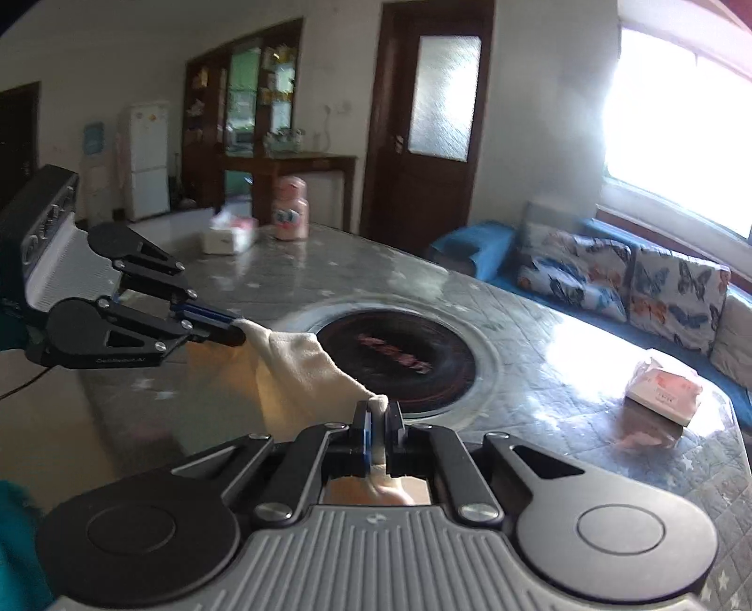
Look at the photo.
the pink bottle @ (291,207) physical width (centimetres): 8.7
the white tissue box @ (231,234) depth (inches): 27.1
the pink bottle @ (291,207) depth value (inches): 30.8
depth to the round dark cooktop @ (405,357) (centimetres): 45.9
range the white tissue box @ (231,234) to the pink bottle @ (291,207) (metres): 0.168
